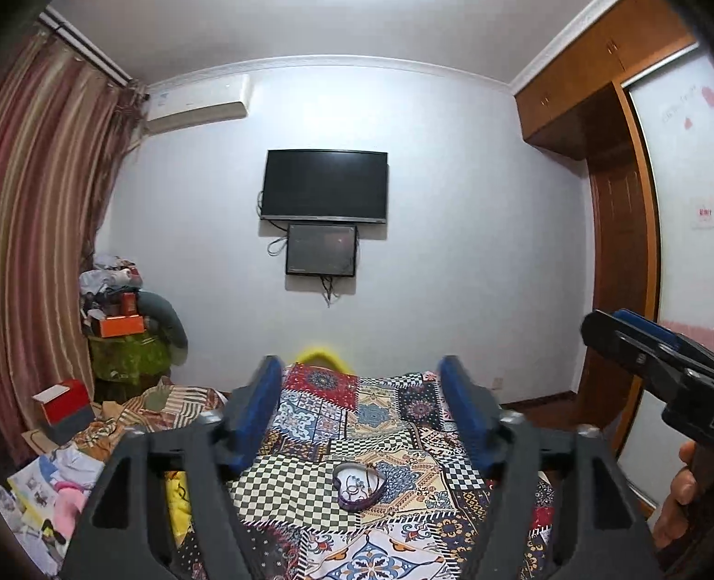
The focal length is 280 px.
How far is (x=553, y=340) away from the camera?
1765 millimetres

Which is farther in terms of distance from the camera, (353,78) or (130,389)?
(353,78)

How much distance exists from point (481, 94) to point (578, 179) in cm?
108.8

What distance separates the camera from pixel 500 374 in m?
1.762

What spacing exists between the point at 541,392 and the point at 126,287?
2975 mm

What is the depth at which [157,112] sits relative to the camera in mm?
1382

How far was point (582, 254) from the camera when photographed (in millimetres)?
1734

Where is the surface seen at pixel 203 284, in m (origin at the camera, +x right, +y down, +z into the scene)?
(-0.969, -0.031, 1.602)

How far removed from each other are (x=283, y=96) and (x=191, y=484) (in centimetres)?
207.9

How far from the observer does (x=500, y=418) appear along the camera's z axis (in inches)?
3.82

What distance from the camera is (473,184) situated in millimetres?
1657

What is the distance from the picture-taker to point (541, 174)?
1683mm

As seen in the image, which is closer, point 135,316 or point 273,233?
point 135,316

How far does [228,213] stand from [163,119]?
1.002m

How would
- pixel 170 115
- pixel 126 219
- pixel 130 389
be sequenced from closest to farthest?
pixel 130 389
pixel 170 115
pixel 126 219

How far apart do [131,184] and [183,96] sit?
75.8 centimetres

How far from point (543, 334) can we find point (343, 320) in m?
1.467

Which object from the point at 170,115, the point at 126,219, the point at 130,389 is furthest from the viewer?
the point at 126,219

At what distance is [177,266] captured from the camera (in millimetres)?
1583

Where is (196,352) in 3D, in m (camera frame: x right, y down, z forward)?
(-1.055, 0.413, 1.623)

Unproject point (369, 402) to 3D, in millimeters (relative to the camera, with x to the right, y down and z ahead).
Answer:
(40, 380, 907)

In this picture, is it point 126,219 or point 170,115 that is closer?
point 170,115

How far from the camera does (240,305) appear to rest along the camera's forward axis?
5.336 feet
